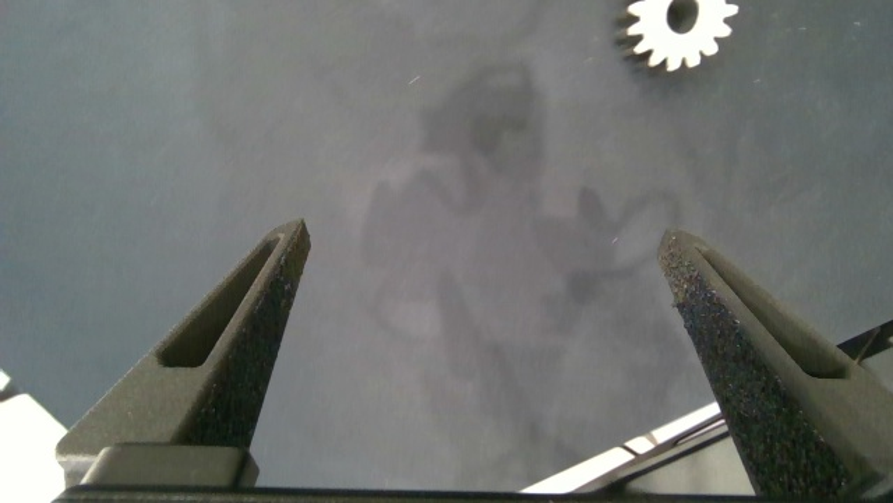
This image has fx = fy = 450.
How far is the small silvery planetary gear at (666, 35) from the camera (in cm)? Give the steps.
Physical span ≈ 4.1 cm
Edge pixels: (628, 35), (727, 35)
Apparent span = 727 − 628 = 99 px
Depth = focal length × physical span ÷ apparent span = 450 × 4.1 ÷ 99 = 18.6 cm
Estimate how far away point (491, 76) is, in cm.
21.9
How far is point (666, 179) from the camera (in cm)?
23.2
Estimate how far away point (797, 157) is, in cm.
22.5
